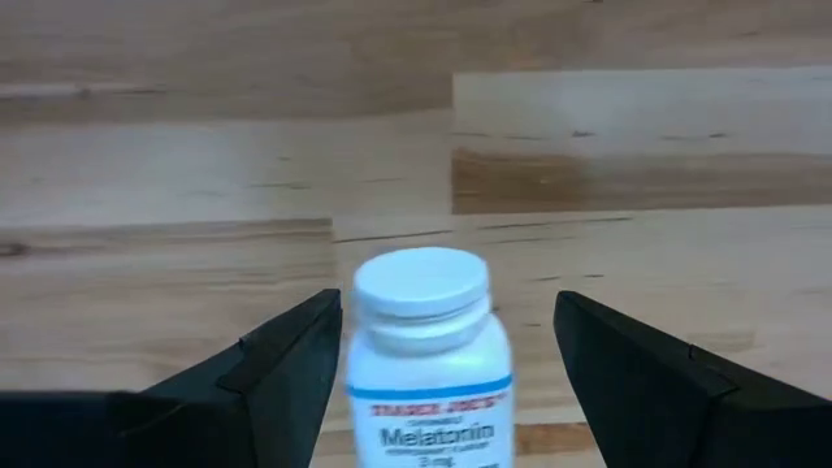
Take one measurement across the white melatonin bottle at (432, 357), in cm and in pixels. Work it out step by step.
Real span: about 4.8 cm
Edges: (347, 357), (511, 357)
Span in the image = 511 - 347 = 164 px
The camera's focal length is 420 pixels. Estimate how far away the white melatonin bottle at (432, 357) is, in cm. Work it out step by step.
Depth = focal length * real span / span in the image = 420 * 4.8 / 164 = 12.3 cm
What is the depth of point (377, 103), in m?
0.127
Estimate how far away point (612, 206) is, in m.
0.139
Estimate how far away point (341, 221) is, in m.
0.139
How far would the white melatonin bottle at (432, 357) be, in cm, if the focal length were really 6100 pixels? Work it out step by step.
Depth = focal length * real span / span in the image = 6100 * 4.8 / 164 = 178.5 cm
